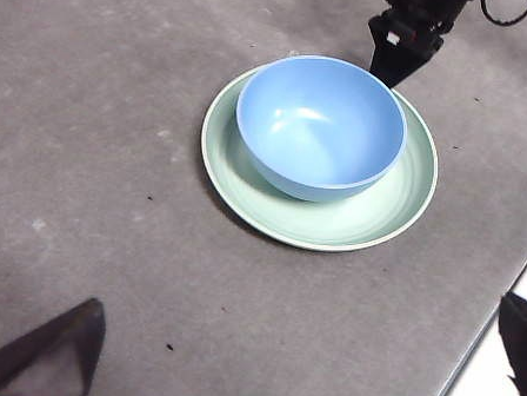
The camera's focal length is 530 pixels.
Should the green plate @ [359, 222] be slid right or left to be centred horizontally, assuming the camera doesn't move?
left
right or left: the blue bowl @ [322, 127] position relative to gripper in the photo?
right
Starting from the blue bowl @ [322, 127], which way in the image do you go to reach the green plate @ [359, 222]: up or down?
down
